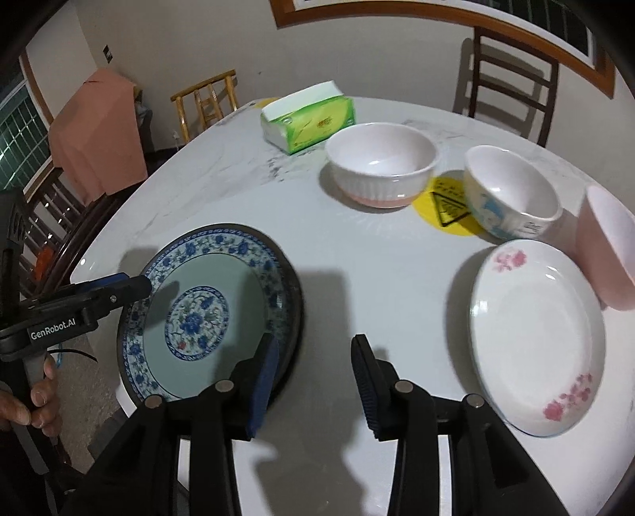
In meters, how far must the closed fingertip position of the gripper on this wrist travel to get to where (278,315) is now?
0.058

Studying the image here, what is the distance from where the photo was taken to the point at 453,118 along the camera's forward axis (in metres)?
0.354

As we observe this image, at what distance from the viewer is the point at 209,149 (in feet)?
1.421

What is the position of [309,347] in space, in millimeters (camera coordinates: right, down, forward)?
(-3, 55, 182)

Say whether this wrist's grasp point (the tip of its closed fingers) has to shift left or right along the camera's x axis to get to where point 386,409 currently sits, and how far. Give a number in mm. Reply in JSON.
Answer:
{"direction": "right", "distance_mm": 22}

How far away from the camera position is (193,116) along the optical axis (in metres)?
1.342

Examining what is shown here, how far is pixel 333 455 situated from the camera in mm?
134

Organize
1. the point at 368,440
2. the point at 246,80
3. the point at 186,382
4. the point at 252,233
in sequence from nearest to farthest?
the point at 368,440 → the point at 186,382 → the point at 252,233 → the point at 246,80

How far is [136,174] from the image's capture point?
1.547 metres

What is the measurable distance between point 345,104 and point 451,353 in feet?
1.206

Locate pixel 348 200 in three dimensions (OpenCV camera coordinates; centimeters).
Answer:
(3.9, -8.3, 26.1)

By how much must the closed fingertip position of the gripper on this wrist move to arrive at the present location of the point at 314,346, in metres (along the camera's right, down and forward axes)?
(0.000, 0.018, 0.052)

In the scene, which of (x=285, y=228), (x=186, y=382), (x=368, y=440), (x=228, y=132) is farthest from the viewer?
(x=228, y=132)

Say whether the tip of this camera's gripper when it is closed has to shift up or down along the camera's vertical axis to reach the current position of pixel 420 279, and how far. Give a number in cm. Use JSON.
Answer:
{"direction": "up", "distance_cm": 3.3}

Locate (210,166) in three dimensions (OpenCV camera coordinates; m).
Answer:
(-0.186, -0.196, 0.383)

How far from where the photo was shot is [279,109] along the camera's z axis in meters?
0.302

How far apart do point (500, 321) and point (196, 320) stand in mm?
267

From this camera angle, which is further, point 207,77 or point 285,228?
point 207,77

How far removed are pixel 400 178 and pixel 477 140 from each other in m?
0.287

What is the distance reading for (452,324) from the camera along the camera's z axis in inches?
6.62

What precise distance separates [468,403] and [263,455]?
148mm

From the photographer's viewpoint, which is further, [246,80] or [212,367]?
[246,80]

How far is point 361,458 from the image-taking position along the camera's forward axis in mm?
130

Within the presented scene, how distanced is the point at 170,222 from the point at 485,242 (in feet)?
1.329

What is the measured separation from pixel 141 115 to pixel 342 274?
91.65 inches

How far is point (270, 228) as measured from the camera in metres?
0.259

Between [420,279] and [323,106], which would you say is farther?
[323,106]
